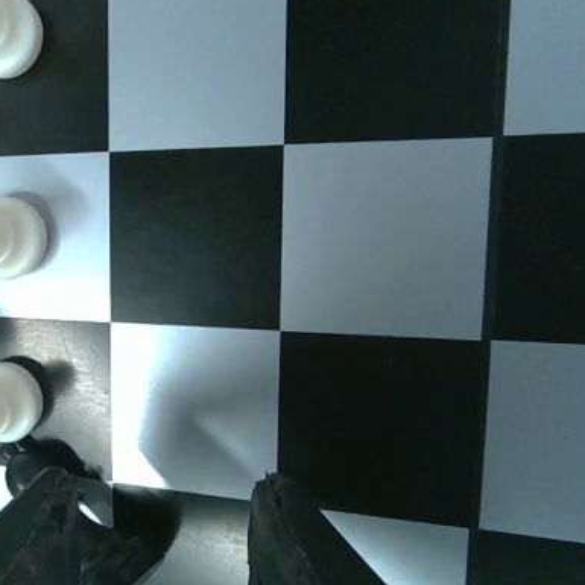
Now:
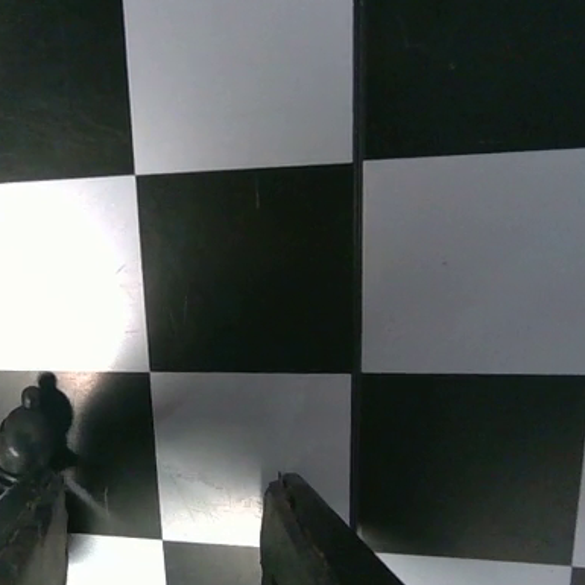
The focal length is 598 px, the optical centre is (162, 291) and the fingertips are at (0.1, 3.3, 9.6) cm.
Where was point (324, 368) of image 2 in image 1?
[441, 520]
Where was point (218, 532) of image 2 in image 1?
out of view
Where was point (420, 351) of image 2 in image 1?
[538, 517]
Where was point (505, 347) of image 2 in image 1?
out of view
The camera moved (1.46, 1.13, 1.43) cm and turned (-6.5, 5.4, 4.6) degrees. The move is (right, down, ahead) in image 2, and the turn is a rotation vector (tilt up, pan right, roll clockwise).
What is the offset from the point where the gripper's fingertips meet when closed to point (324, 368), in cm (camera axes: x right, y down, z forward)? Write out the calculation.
Match in image 1: (441, 520)
Lens distortion: small
Corrected for the turn = (441, 520) rotated by (6.5, -5.4, -4.6) degrees = (381, 419)
Disparity in x = 381 - 324 = 57 px
Pixels from centre = 381 - 162 = 219 px
Depth = (focal length · move right - pixels from centre · move ahead) / disparity = (598 · 1.46 - 219 · 1.43) / 57 = (873.08 - 313.17) / 57 = 559.91 / 57 = 9.8 cm
Right of the camera = (x - centre x) · depth / focal length = (324 - 162) · 9.8 / 598 = 2.7 cm
Down from the camera = (y - centre y) · depth / focal length = (368 - 291) · 9.8 / 598 = 1.3 cm
From the fingertips = (right, down, depth) - fingertips = (2.7, 1.3, 9.8) - (0.1, 3.3, 9.6) = (2.6, -2.0, 0.2) cm
If I closed now, would that point be between the fingertips? maybe
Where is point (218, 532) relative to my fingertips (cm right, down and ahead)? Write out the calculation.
Match in image 1: out of view, so can't triangulate
Estimated depth ≈ 10.2 cm
Right of the camera = (x - centre x) · depth / focal length = (218 - 162) · 10.2 / 598 = 1.0 cm
Down from the camera = (y - centre y) · depth / focal length = (532 - 291) · 10.2 / 598 = 4.1 cm
From the fingertips = (right, down, depth) - fingertips = (1.0, 4.1, 10.2) - (0.1, 3.3, 9.6) = (0.9, 0.8, 0.6) cm
If I closed now, would that point be between the fingertips? maybe
